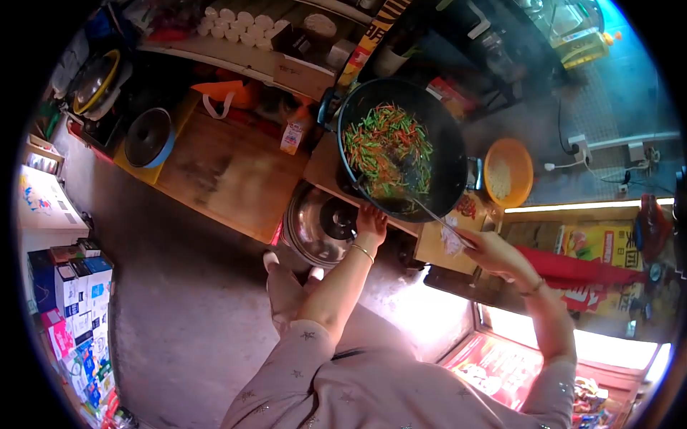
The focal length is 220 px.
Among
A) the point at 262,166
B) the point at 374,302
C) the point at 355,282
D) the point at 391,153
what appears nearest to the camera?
the point at 355,282

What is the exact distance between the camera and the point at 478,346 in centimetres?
147.3

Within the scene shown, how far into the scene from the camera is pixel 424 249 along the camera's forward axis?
79.2cm

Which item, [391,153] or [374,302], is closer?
[391,153]

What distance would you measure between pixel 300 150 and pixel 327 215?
270mm

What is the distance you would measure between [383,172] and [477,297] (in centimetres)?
89.7

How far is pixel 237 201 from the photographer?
2.425 feet

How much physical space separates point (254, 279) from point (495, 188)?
1.361 meters

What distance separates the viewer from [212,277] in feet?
3.787

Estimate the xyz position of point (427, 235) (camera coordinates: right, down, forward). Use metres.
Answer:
(0.311, 0.076, 0.776)

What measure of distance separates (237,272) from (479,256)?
4.144 feet

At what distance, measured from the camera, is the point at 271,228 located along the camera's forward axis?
790 millimetres

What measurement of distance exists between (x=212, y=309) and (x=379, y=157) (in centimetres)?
133.7

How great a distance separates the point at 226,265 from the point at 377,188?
1071 mm

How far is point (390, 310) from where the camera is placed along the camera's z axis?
148.1 centimetres

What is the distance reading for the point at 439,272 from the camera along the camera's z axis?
139.5 centimetres

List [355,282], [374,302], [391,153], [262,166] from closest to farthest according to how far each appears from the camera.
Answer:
[355,282] → [391,153] → [262,166] → [374,302]

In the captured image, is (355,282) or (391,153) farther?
(391,153)

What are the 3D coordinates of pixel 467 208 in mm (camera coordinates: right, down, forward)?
(481, -27, 765)

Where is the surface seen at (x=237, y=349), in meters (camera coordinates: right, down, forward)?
(-0.732, 0.893, 1.163)

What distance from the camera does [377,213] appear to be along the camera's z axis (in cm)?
60.4

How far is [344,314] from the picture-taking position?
0.347 m
